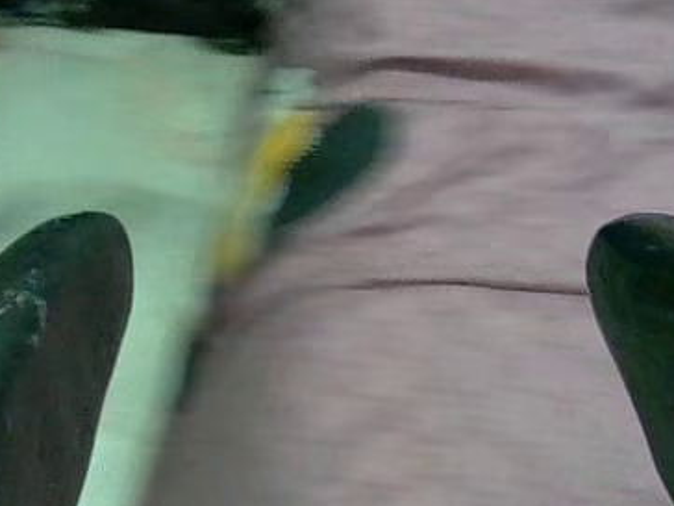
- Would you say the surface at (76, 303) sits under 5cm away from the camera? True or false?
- False.
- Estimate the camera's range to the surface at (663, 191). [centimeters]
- 37.8cm.
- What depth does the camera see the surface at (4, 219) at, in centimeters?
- 88.9cm.
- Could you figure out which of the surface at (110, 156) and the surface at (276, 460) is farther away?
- The surface at (110, 156).
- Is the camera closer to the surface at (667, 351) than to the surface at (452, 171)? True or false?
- True.
